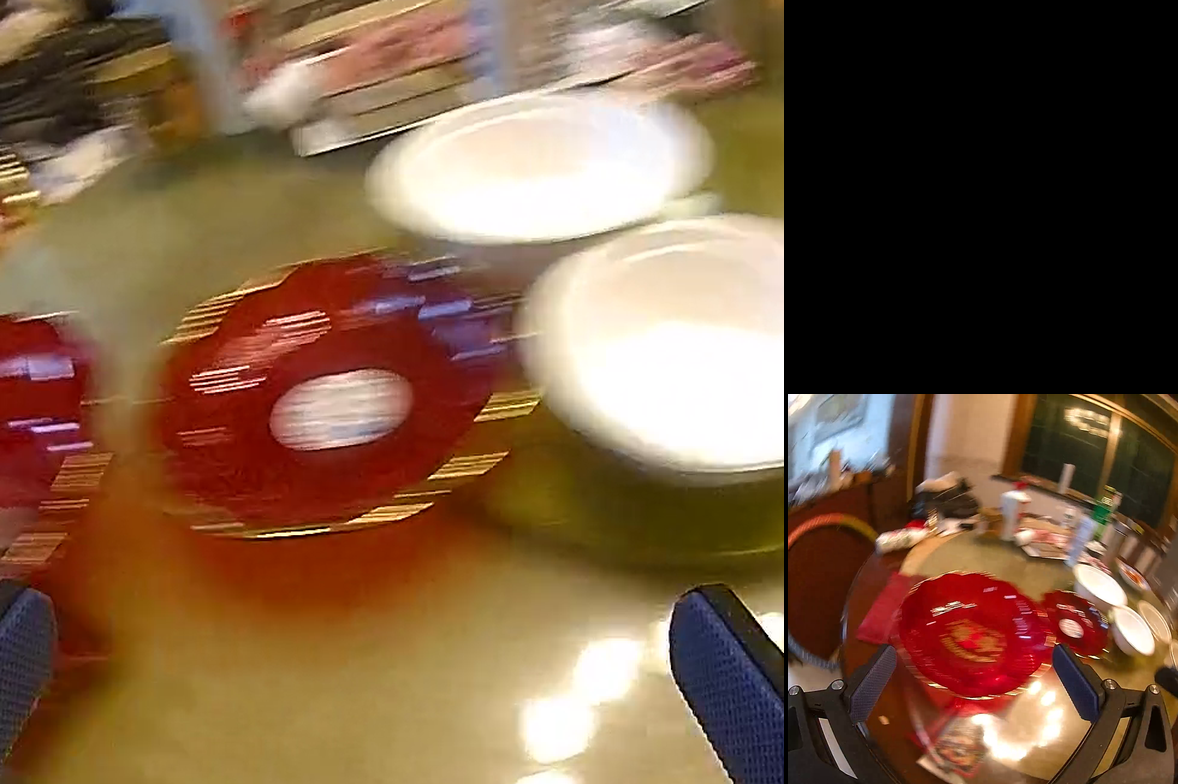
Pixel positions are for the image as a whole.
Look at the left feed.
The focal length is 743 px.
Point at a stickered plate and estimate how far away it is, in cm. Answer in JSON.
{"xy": [340, 402], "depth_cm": 32.1}
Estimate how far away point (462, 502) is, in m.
0.307
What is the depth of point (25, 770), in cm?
25.5
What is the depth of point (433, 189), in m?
0.372
